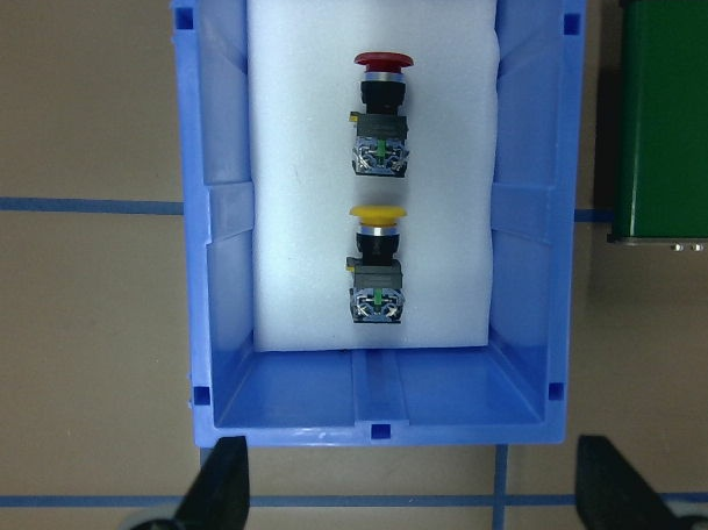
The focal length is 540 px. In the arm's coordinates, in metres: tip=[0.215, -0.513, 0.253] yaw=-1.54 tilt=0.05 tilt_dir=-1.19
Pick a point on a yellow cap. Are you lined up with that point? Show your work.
Yellow cap: at (373, 215)
Spot straight below the gripper: (381, 310)
Offset right in the picture ≈ -0.004 m
Offset up in the picture ≈ 0.063 m
Picture right, in the arm's axes = (cos(yaw), sin(yaw)) = (cos(-1.54), sin(-1.54)) = (0.031, -1.000)
Picture up, in the arm's axes = (-sin(yaw), cos(yaw)) = (1.000, 0.031)
Move = offset right × picture right + offset up × picture up = -0.004 × (0.031, -1.000) + 0.063 × (1.000, 0.031) = (0.063, 0.006) m
Target = tip + move = (0.215, -0.513) + (0.063, 0.006) = (0.278, -0.507) m
Distance to move = √(0.063² + 0.006²) = 0.063 m
Lined up (within 0.02 m)? 0.063 ≥ 0.02, so no
